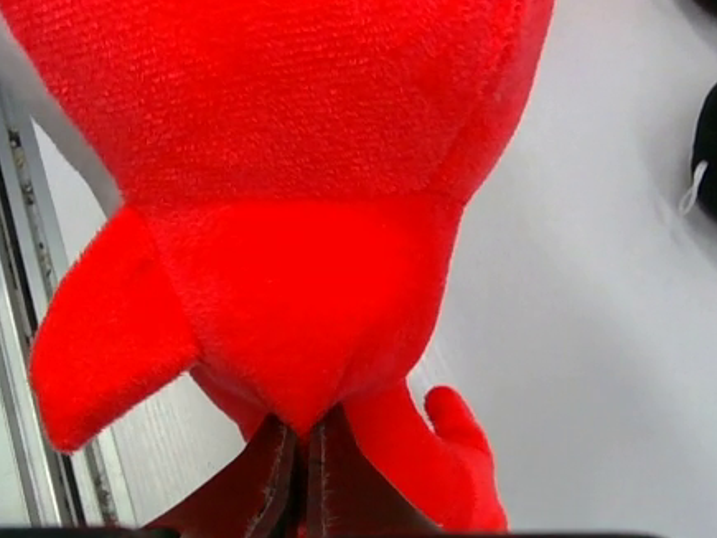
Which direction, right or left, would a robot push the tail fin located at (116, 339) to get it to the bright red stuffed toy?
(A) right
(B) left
(A) right
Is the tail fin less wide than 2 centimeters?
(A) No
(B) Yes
(A) No
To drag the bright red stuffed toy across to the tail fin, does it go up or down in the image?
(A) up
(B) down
(B) down
